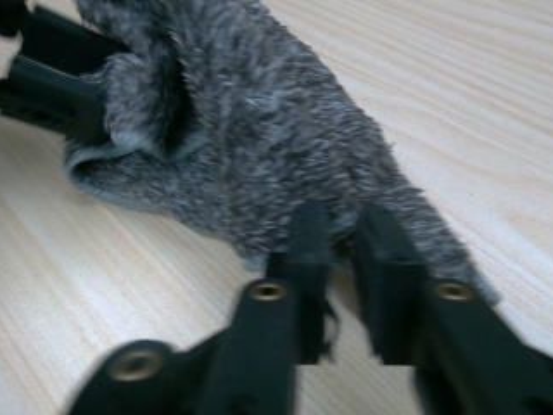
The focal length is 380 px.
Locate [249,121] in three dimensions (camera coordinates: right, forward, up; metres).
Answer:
(-0.008, 0.113, 0.025)

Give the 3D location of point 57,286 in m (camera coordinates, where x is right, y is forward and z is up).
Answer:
(-0.089, 0.160, -0.032)

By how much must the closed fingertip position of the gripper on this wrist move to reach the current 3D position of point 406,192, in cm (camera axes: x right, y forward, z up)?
(2.7, 1.6, 1.2)

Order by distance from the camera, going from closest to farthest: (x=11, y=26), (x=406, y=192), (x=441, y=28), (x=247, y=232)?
(x=247, y=232), (x=406, y=192), (x=11, y=26), (x=441, y=28)

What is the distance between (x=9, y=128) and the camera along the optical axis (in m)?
0.210

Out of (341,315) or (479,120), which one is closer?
(341,315)

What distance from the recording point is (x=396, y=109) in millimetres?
180

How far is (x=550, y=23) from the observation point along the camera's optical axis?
0.194 meters

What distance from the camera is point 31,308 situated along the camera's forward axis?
0.157 metres

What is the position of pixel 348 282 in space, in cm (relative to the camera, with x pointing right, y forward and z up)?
(2.5, 12.8, -2.6)

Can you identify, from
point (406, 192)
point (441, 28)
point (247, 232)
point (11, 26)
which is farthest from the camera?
point (441, 28)

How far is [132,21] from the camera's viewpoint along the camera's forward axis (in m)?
0.154

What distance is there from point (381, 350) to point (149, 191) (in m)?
0.123

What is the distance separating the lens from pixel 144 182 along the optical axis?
6.56 inches

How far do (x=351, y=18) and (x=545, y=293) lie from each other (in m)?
0.177

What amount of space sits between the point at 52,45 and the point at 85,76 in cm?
1.6

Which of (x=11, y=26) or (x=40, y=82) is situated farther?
(x=11, y=26)

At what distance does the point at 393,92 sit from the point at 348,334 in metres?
0.123

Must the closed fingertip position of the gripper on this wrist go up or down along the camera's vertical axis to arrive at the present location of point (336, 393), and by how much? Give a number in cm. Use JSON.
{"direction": "down", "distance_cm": 5.5}

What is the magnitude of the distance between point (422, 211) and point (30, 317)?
0.508 ft

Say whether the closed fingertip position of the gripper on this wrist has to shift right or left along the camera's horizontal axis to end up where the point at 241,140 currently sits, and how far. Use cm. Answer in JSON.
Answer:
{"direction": "left", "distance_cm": 2.8}

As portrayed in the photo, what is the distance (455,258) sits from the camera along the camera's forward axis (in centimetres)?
11.1

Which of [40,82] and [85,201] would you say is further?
[85,201]

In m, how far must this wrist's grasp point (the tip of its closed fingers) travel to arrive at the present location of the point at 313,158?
0.022

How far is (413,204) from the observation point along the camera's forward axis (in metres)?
0.125

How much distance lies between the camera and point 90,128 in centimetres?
14.5

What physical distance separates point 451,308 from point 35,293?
6.38 inches
